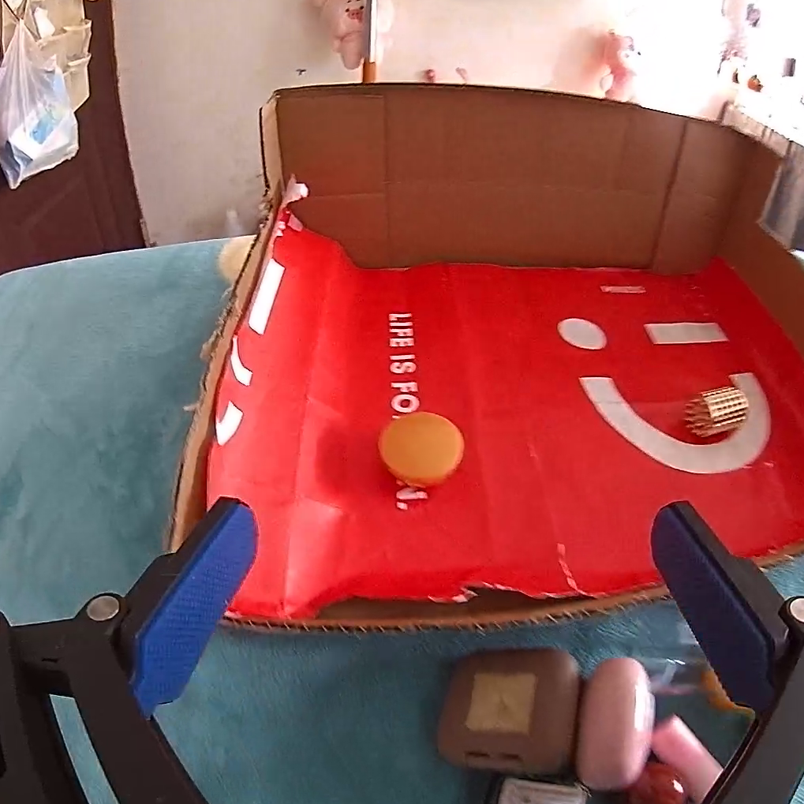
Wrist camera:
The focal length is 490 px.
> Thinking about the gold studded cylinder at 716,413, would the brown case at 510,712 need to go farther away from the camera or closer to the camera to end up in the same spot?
Farther.
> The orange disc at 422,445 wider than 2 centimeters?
Yes.
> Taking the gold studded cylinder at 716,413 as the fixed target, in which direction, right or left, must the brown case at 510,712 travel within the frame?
Right.
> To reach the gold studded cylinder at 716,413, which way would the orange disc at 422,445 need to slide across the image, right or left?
Right.
